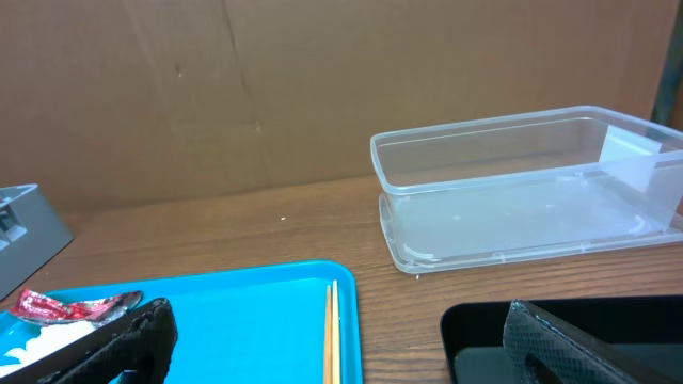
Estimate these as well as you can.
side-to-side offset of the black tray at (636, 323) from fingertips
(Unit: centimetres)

22.2 cm right

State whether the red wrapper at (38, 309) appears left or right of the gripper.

left

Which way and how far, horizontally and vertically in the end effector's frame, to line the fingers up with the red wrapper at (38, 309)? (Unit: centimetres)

32.3 cm left, then 19.9 cm down

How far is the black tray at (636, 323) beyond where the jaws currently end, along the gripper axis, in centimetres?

approximately 12.2 cm

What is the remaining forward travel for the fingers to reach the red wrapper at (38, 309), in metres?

approximately 0.208 m

